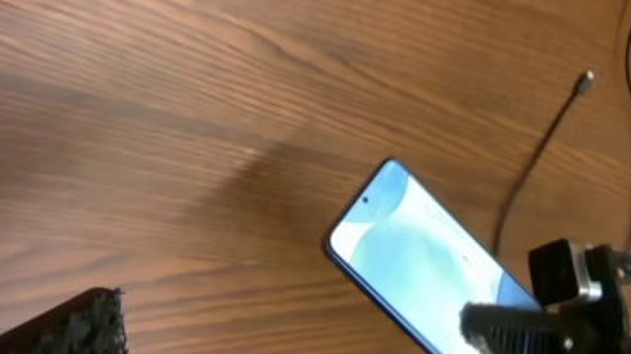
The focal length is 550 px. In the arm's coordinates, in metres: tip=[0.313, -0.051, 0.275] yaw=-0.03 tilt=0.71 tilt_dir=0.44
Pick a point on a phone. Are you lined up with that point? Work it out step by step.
Phone: at (400, 245)
Where the gripper would land if it went straight down: (92, 117)
Offset right in the picture ≈ 0.122 m
Offset up in the picture ≈ -0.062 m
Picture right, in the arm's axes = (cos(yaw), sin(yaw)) = (cos(-0.03), sin(-0.03)) = (1.000, -0.030)
Picture up, in the arm's axes = (-sin(yaw), cos(yaw)) = (0.030, 1.000)
Move = offset right × picture right + offset up × picture up = 0.122 × (1.000, -0.030) + (-0.062) × (0.030, 1.000) = (0.120, -0.066) m
Goal = tip + move = (0.313, -0.051) + (0.120, -0.066) = (0.433, -0.117) m
Length of the move = √(0.120² + (-0.066)²) = 0.137 m
Lined up (within 0.02 m)? 0.137 ≥ 0.02, so no
